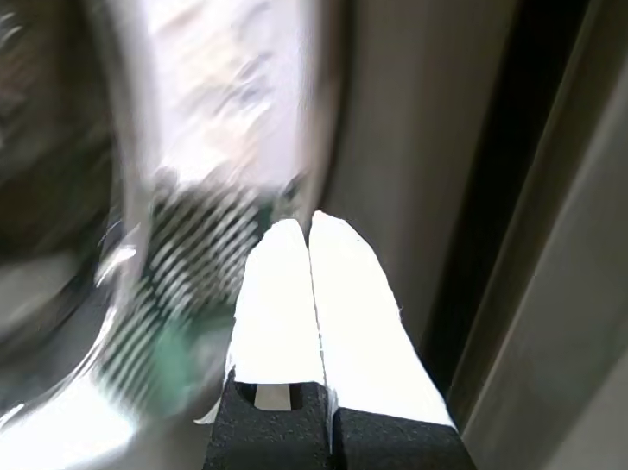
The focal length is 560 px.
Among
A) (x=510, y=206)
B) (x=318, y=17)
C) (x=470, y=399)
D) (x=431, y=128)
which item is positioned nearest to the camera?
(x=318, y=17)

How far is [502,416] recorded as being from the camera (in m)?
0.34

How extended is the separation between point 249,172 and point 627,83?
5.06 inches

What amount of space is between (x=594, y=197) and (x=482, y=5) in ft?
0.29

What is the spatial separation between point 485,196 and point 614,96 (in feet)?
0.25

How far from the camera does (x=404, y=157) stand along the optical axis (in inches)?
8.54

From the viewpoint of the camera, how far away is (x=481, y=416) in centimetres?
34.6

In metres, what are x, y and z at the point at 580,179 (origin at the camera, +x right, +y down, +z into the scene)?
(0.100, -0.021, 0.221)

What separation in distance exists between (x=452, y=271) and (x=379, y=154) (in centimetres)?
10.6

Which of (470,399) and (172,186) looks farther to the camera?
(470,399)

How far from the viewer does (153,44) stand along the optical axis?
16.4 cm

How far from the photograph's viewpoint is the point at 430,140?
21.9cm

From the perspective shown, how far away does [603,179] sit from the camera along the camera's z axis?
21.8 cm

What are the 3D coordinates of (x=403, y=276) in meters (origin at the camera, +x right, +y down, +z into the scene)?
(0.043, 0.020, 0.278)

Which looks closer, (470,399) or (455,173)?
(455,173)

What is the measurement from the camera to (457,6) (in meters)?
0.18

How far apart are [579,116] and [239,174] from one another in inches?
4.95

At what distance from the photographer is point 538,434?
0.34 m

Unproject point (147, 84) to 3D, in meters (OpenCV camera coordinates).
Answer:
(-0.053, -0.047, 0.172)

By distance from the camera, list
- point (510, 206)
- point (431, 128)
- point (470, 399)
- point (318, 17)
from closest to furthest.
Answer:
point (318, 17) → point (431, 128) → point (510, 206) → point (470, 399)

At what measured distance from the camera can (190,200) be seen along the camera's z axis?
0.667 feet

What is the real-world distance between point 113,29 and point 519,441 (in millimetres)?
323

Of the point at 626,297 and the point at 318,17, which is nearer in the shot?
the point at 318,17
